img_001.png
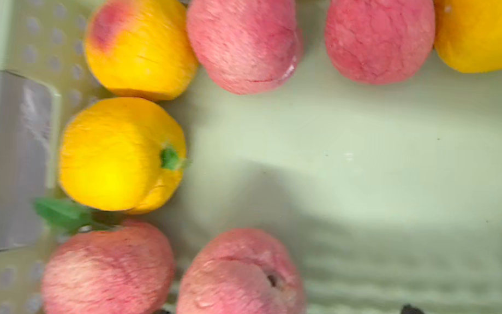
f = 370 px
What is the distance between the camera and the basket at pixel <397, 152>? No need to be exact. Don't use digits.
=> Eight inches
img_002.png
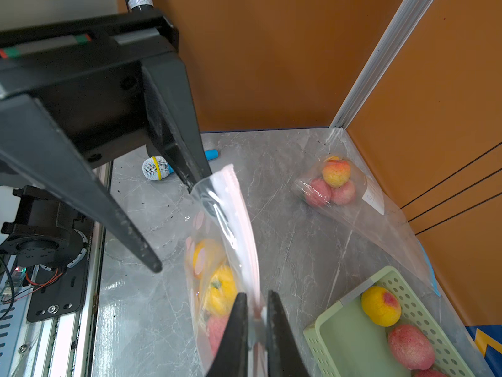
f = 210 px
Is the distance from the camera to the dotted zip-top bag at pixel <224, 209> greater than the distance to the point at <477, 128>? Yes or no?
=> No
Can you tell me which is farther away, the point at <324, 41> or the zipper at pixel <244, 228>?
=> The point at <324, 41>
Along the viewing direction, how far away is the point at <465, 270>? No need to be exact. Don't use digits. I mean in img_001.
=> Eight inches
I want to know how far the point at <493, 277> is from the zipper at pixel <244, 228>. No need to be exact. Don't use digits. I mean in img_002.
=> Twenty-four inches
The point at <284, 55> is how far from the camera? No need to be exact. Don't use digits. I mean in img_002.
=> Twenty-one inches
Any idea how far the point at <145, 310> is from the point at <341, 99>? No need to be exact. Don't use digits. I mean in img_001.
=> Six inches
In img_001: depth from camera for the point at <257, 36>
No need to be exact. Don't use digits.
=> Seven inches
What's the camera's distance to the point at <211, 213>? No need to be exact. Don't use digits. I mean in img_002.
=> Four inches
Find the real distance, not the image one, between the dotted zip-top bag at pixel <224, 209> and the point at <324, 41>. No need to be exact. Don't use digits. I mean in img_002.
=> Twenty-three inches
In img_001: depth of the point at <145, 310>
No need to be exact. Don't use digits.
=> Eight inches
